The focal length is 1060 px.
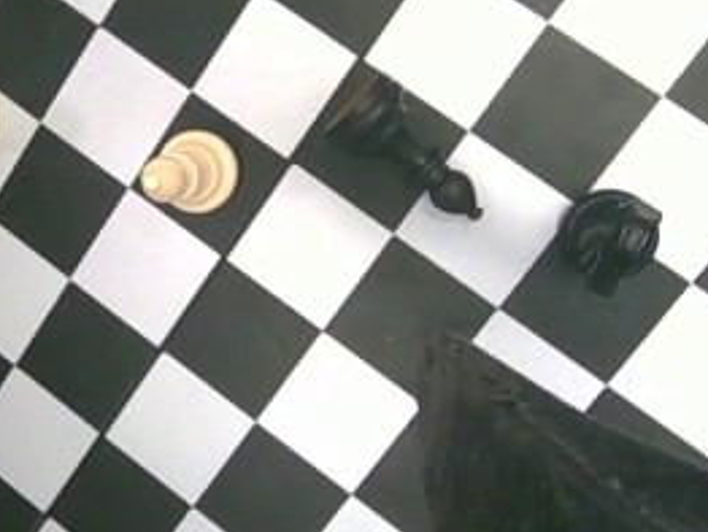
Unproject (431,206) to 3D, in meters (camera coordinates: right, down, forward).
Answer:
(0.021, -0.017, 0.307)

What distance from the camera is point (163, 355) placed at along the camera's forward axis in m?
0.325

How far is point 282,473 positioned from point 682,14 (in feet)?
0.560

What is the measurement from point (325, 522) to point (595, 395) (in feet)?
0.285

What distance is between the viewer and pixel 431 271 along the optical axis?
0.310 meters

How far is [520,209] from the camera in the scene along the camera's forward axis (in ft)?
0.997

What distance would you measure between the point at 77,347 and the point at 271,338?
6.3 cm

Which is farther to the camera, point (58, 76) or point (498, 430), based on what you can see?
point (58, 76)

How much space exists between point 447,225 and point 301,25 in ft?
0.231

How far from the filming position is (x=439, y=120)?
0.303 m

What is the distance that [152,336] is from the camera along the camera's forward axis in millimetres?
325

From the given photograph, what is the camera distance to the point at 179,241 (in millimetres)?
319

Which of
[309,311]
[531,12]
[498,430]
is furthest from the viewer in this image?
[309,311]

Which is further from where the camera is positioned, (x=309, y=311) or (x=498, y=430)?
(x=309, y=311)

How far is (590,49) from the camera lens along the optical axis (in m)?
0.295

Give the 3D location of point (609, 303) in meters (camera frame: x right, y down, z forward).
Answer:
(0.068, 0.010, 0.305)

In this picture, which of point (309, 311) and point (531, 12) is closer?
point (531, 12)

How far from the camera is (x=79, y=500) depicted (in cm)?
33.8

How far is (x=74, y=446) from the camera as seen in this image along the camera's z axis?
335mm

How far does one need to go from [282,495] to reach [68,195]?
11.3 centimetres

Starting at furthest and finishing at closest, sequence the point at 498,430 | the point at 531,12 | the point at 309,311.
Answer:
the point at 309,311 → the point at 531,12 → the point at 498,430

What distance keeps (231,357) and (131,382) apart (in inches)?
1.34

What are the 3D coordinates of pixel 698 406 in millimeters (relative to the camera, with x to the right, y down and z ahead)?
(91, 37, 306)
